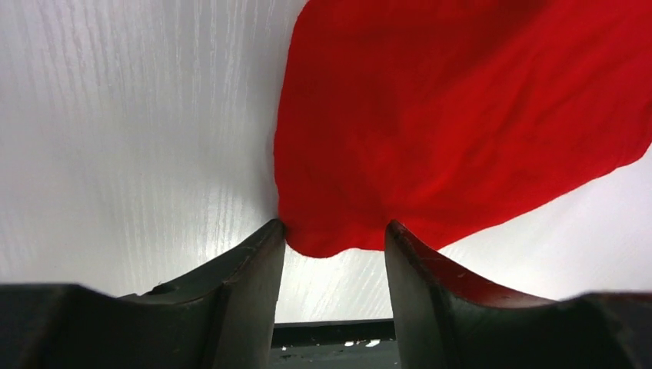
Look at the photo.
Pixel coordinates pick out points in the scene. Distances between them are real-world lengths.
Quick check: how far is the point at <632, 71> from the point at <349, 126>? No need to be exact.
approx. 0.12 metres
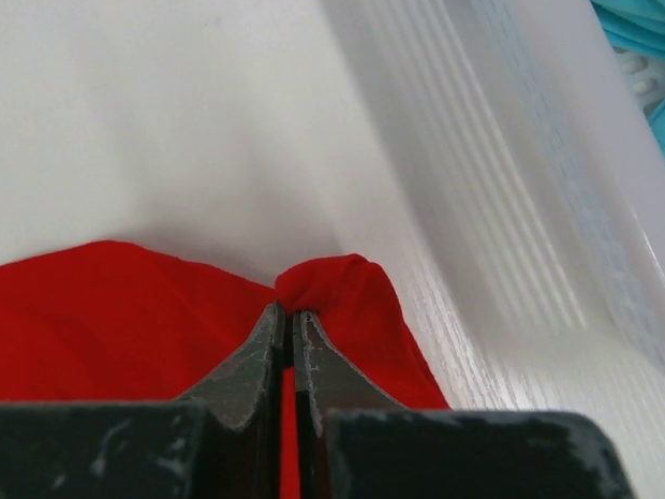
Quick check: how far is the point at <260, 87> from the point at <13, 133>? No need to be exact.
approx. 0.12 metres
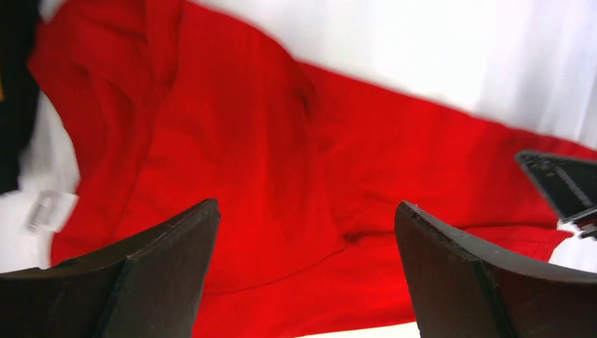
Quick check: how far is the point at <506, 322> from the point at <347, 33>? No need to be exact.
approx. 0.23 metres
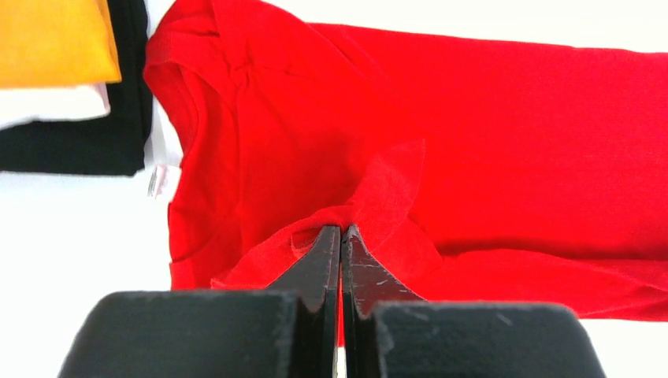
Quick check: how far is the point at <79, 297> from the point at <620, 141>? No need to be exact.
approx. 0.49 metres
